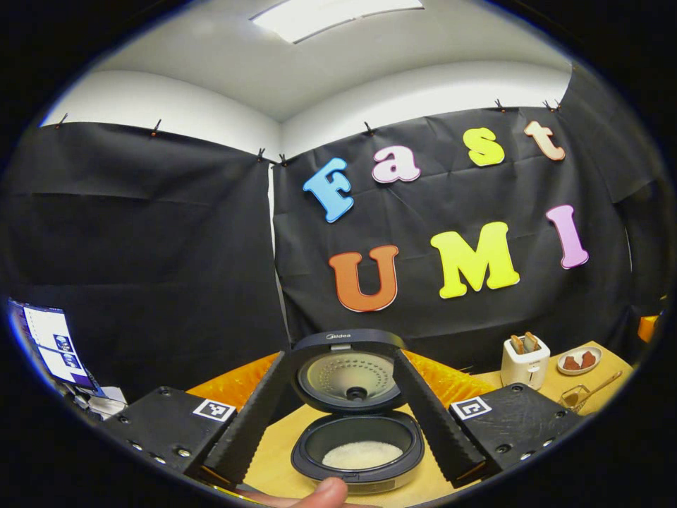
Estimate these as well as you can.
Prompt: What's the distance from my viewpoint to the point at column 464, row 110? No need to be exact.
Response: 32 inches

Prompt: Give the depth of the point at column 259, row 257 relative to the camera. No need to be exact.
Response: 42 inches

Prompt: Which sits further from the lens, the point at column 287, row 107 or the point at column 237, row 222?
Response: the point at column 287, row 107

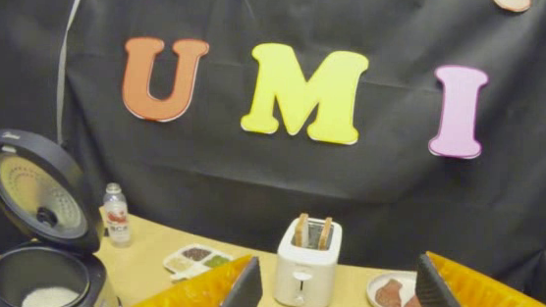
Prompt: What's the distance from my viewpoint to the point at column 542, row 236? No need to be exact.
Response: 29 inches

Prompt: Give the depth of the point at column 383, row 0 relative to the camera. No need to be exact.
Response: 33 inches

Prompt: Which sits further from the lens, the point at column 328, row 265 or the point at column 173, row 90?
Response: the point at column 173, row 90

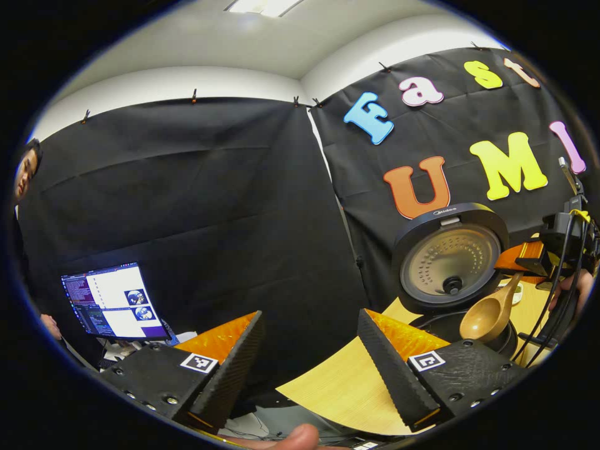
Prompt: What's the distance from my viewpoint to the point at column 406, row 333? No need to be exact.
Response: 4 inches

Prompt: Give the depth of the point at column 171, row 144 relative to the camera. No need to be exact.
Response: 25 inches

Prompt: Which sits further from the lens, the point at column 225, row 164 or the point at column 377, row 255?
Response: the point at column 377, row 255

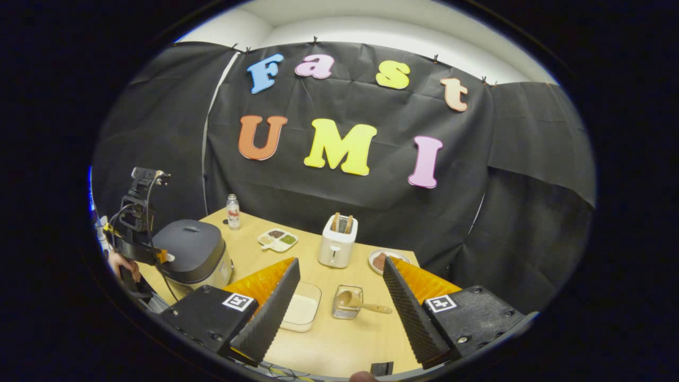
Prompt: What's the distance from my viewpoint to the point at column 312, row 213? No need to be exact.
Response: 37 inches

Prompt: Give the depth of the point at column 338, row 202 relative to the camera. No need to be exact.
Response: 36 inches

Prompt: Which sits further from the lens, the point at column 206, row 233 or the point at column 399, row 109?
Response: the point at column 399, row 109

